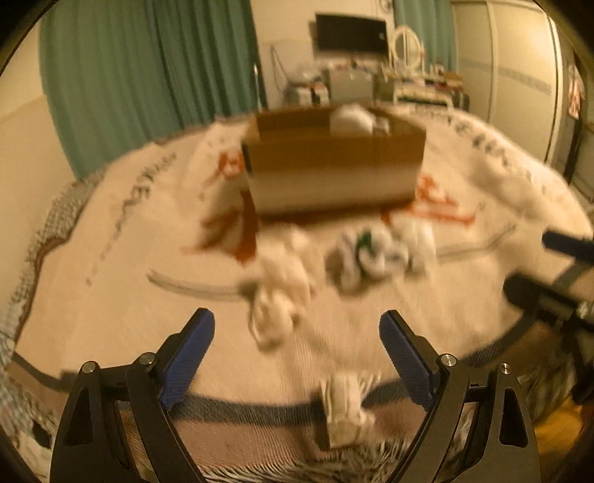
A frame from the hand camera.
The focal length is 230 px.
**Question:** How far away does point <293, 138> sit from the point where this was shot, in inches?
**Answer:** It's about 8.1in away.

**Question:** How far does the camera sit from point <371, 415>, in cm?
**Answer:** It's roughly 12.2cm from the lens.

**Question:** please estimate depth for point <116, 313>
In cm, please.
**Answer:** The camera is 16.6cm from point <116, 313>.

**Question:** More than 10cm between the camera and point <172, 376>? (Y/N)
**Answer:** N.

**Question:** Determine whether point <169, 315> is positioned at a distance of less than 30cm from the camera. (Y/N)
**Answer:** Y.

